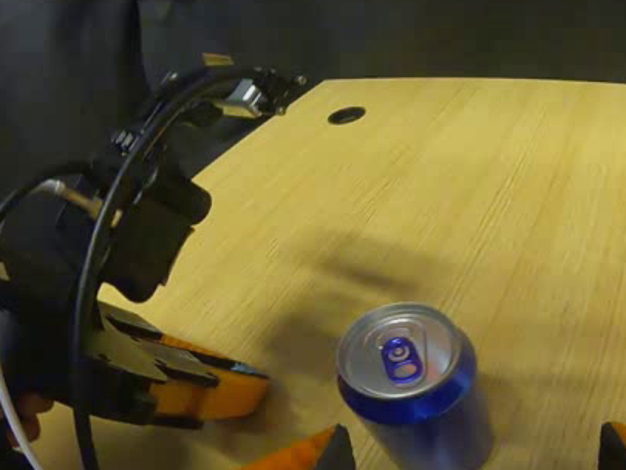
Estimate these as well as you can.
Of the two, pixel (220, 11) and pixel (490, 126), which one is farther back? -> pixel (220, 11)
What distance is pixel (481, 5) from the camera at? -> 540 millimeters
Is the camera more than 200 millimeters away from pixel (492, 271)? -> yep
